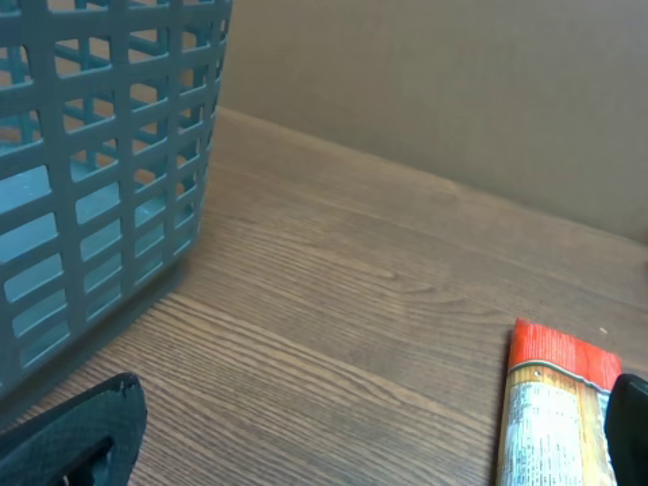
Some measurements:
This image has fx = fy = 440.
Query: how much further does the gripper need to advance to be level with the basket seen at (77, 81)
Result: 11 cm ahead.
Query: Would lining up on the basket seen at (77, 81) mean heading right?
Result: No
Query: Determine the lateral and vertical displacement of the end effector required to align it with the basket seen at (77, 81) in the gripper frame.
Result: It's 12 cm to the left and 5 cm up in the gripper's frame.
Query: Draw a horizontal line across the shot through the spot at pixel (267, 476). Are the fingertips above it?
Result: Yes.
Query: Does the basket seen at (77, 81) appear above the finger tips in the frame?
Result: Yes.
